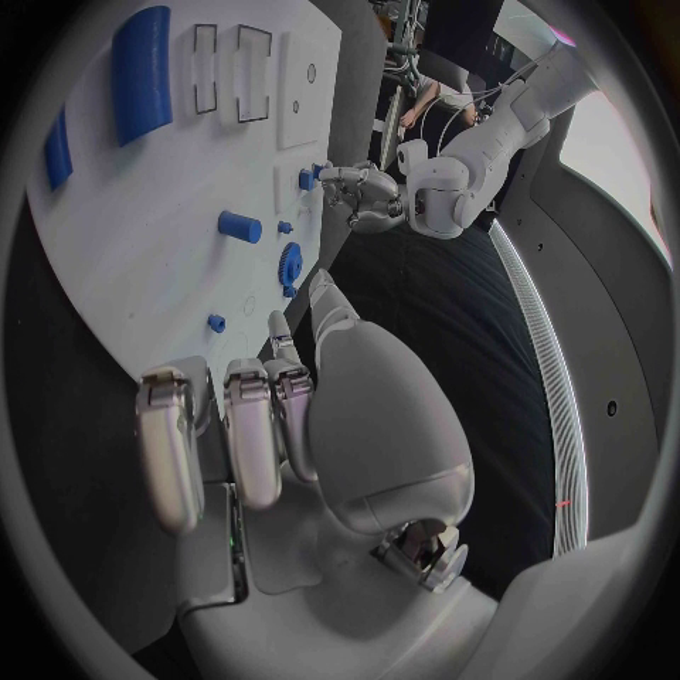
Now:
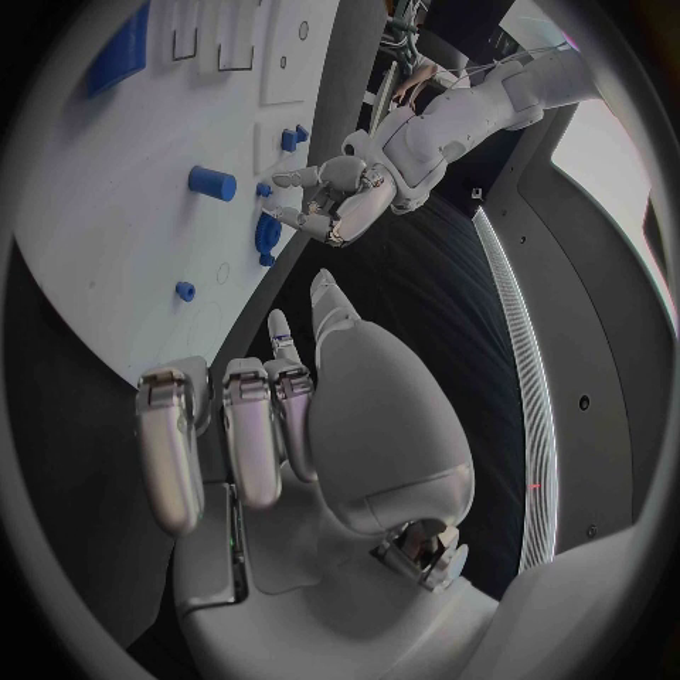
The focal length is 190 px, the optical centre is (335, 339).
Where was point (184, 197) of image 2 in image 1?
[215, 240]
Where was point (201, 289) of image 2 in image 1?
[231, 321]
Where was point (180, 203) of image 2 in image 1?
[211, 245]
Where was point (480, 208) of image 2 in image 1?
[496, 221]
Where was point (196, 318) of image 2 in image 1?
[225, 347]
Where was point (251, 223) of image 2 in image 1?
[274, 258]
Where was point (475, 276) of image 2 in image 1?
[495, 292]
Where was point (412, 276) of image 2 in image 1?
[432, 298]
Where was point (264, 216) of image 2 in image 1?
[286, 251]
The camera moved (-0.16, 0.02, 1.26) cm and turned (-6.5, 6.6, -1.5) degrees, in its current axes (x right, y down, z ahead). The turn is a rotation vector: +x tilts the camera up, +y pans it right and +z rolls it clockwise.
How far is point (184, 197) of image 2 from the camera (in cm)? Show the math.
Match in image 1: (215, 240)
Lens distortion: too large to triangulate
Estimated depth ≈ 10.3 cm
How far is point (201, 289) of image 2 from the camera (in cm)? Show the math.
Match in image 1: (231, 321)
Lens distortion: too large to triangulate
Estimated depth ≈ 16.8 cm
